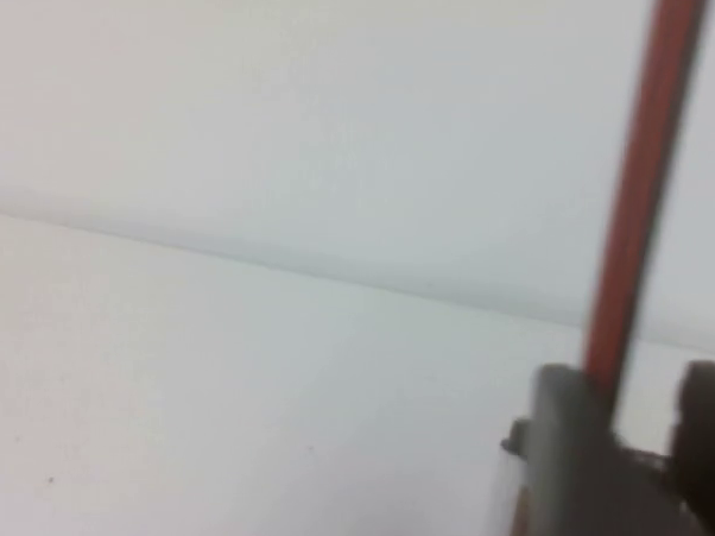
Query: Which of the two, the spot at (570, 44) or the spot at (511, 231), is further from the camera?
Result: the spot at (511, 231)
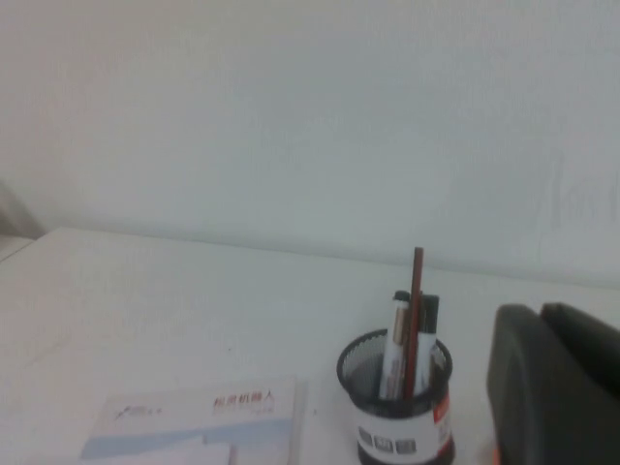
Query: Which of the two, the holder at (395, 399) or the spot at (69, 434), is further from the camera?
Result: the spot at (69, 434)
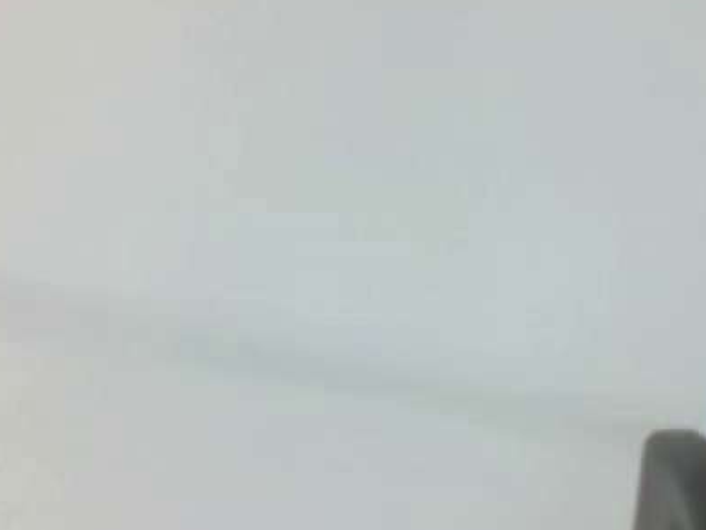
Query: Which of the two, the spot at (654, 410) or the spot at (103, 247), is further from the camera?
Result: the spot at (103, 247)
